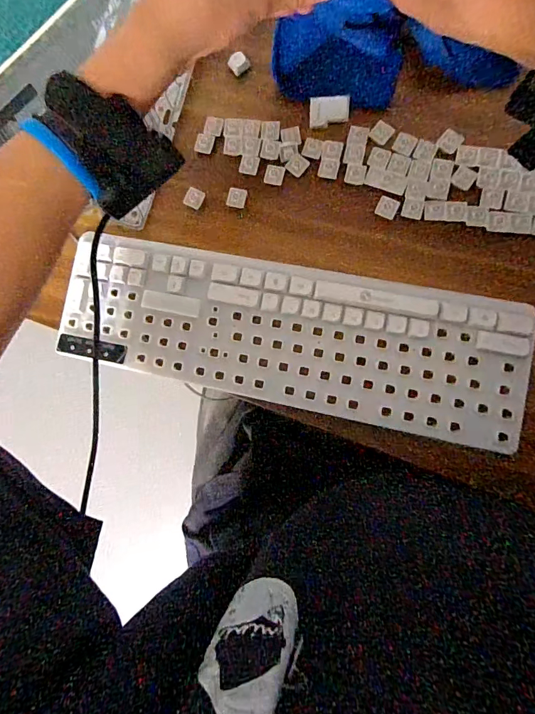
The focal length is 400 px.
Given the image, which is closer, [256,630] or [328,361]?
[256,630]

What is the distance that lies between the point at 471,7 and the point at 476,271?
0.20 m

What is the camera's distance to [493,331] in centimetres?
34.6

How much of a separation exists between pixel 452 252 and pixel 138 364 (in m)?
0.30

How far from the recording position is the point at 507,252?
1.152ft

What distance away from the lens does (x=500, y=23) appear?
0.22 metres

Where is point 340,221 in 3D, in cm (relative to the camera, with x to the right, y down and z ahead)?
(6.7, -12.8, 36.6)

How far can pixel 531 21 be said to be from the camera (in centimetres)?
21.5

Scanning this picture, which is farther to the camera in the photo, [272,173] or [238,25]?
[272,173]

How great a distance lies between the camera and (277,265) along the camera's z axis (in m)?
0.36

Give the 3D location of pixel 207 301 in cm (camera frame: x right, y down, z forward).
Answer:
(-5.7, -5.4, 36.6)

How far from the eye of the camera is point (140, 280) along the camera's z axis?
0.37m

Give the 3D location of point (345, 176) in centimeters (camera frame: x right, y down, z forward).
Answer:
(7.1, -16.7, 35.7)

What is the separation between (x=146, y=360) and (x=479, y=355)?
0.964 ft

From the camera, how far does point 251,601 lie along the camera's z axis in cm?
26.5

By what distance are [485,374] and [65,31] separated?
1.744 ft

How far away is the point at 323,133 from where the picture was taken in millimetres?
363

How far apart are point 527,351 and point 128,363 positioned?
34.6 cm

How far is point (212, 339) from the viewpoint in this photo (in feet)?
1.21

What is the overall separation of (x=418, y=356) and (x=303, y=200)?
0.573 feet
